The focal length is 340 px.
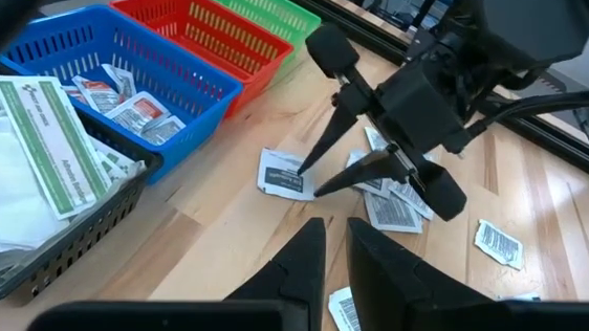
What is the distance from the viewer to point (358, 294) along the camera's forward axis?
0.088m

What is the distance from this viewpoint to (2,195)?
0.174m

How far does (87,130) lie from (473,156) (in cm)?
45.5

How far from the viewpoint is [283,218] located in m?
0.286

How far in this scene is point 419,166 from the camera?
0.931 feet

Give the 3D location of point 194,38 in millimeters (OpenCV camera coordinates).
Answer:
(-120, -153, 417)

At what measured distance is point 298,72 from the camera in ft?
1.510

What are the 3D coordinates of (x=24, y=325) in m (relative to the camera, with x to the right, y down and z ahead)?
(-0.144, 0.086, 0.182)

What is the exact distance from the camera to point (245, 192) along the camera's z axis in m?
0.292

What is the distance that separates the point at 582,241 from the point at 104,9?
592 mm

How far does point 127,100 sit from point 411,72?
0.234 meters

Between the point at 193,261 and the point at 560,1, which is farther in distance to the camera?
the point at 193,261

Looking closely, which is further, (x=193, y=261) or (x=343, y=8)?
(x=343, y=8)

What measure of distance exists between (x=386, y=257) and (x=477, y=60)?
225 mm

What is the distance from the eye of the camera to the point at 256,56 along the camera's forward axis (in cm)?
39.8

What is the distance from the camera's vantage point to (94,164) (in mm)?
213

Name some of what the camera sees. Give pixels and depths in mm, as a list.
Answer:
- dark label [281,180]: 314 mm

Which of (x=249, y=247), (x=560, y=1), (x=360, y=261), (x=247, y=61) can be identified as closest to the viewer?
(x=360, y=261)
